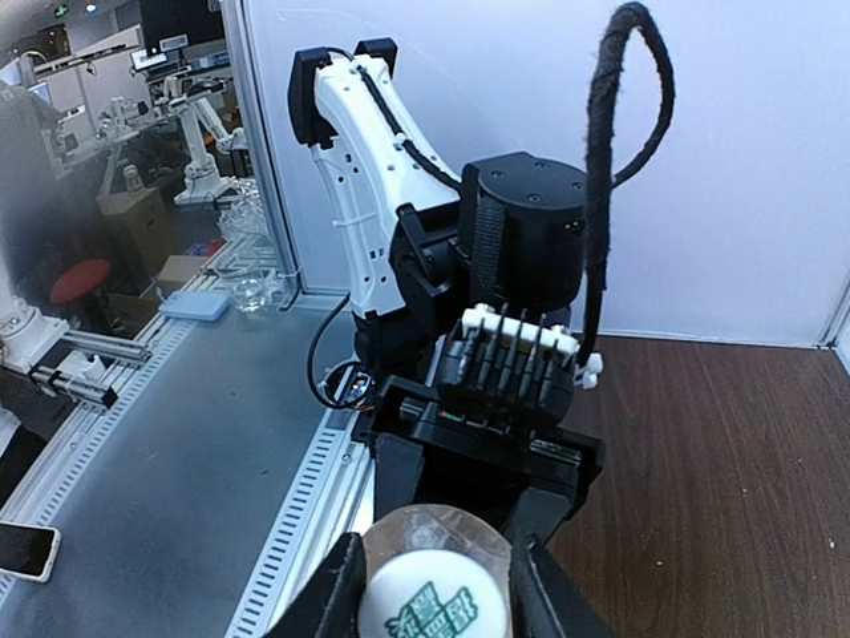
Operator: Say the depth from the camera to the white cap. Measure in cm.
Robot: 7.7 cm
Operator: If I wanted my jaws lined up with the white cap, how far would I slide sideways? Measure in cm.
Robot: 0.2 cm left
